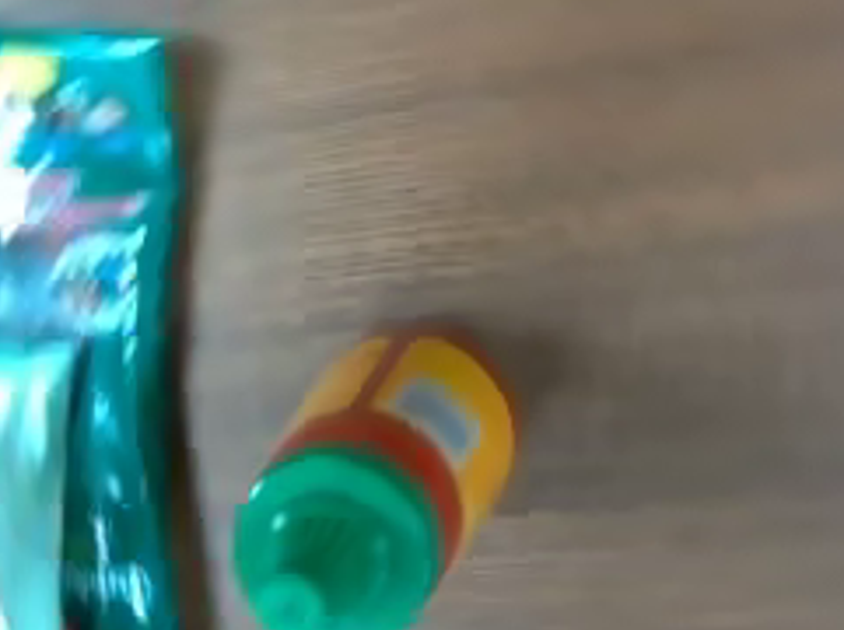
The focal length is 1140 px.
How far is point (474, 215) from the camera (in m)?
0.363
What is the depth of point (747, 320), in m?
0.344
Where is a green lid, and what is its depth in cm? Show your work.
Location: (330, 519)
Edge pixels: (232, 551), (439, 551)
Size in pixels = 439 - 232 = 207 px
Physical size ≈ 4.2 cm
Depth = focal length · physical size / size in pixels = 1140 · 4.2 / 207 = 23.1 cm
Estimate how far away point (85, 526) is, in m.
0.387
